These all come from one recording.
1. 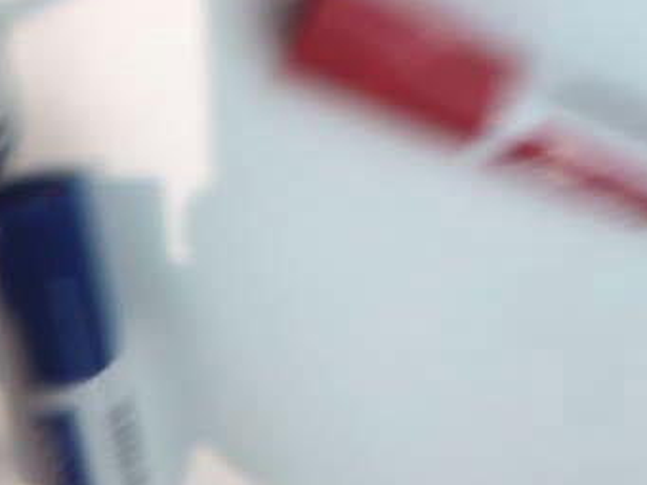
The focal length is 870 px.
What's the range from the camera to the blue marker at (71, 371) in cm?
14.5

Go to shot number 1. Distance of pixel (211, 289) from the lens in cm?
15.2

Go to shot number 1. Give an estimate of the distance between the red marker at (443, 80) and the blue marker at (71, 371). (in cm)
7.7

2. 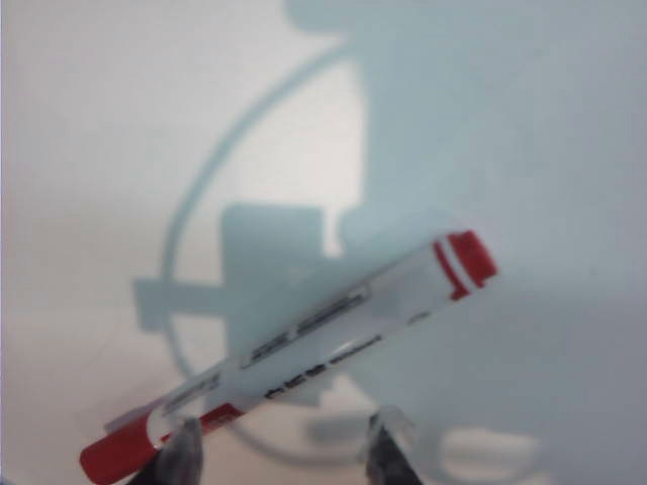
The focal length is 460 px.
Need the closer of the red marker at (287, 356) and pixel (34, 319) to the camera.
red marker at (287, 356)

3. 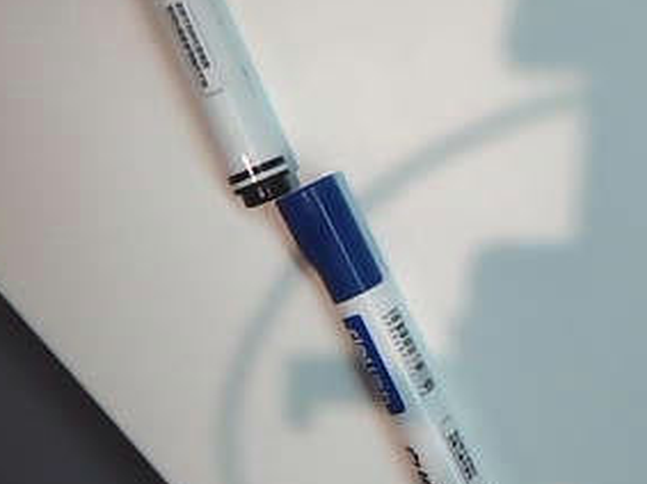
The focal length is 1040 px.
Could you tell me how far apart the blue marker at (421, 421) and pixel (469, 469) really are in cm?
2.0

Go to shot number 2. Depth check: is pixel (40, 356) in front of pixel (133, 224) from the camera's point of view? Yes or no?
no

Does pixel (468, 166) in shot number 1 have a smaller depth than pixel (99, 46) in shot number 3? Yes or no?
yes

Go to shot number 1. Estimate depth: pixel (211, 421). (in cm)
16.5

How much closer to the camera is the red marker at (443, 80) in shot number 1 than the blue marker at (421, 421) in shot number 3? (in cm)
14.7

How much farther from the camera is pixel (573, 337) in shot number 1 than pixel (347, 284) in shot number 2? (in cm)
2.9

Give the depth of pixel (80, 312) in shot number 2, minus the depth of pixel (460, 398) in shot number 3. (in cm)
-13.0

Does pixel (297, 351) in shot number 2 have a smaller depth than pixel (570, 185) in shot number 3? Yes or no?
yes

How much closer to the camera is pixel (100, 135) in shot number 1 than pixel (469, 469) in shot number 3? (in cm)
13.6

